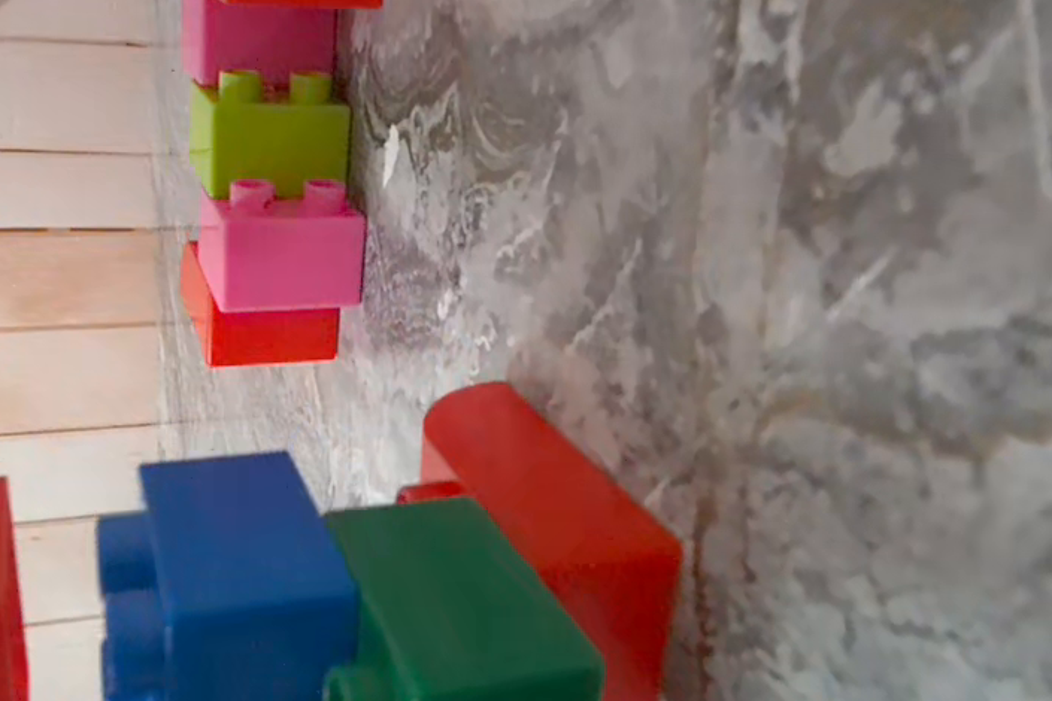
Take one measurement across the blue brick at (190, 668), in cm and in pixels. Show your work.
True span ≈ 2.4 cm
Edge pixels: (105, 673), (347, 661)
Apparent span = √((347 - 105)² + (673 - 661)²) = 242 px
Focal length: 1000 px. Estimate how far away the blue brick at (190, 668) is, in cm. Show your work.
Distance = focal length × true span / apparent span = 1000 × 2.4 / 242 = 9.9 cm
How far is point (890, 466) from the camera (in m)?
0.085
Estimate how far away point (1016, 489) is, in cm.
7.3
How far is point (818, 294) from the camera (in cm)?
9.1
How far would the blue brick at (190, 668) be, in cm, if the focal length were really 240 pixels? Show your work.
Distance = focal length × true span / apparent span = 240 × 2.4 / 242 = 2.4 cm
